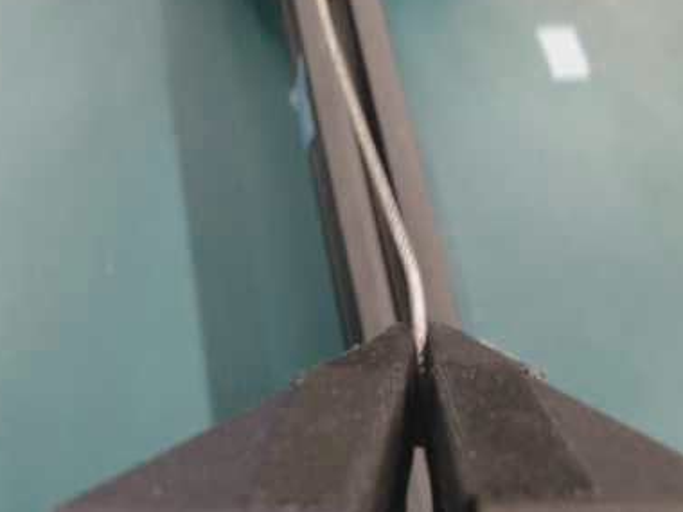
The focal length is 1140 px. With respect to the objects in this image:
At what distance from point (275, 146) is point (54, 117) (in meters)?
0.053

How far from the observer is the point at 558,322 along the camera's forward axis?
0.864 ft

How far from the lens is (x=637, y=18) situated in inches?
12.66

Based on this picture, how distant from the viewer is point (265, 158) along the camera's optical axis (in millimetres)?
279

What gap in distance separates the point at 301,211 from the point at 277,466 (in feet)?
0.644

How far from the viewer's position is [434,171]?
28.3cm

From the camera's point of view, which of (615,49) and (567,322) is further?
(615,49)

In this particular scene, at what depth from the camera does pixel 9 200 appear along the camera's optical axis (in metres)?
0.265

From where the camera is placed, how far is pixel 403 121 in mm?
244

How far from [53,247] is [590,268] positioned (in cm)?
12.5

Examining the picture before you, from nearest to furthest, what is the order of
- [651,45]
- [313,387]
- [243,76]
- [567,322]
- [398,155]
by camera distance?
[313,387] < [398,155] < [567,322] < [243,76] < [651,45]

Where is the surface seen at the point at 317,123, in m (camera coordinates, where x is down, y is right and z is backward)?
(-0.028, -0.005, -0.244)

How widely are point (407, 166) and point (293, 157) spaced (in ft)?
0.166

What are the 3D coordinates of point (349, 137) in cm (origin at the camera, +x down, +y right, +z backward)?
(-2.5, 0.2, -24.0)

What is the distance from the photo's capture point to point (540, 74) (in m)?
0.306

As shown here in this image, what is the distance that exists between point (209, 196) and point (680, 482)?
0.209 meters

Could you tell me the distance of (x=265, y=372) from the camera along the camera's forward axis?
0.814 feet

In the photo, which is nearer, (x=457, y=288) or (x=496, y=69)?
(x=457, y=288)

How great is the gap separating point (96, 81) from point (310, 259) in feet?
0.236

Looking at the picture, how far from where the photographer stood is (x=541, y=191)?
0.932ft

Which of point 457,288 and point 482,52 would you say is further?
point 482,52

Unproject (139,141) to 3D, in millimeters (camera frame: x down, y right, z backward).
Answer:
(-28, -48, -278)

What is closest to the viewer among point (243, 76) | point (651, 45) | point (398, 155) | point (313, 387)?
point (313, 387)
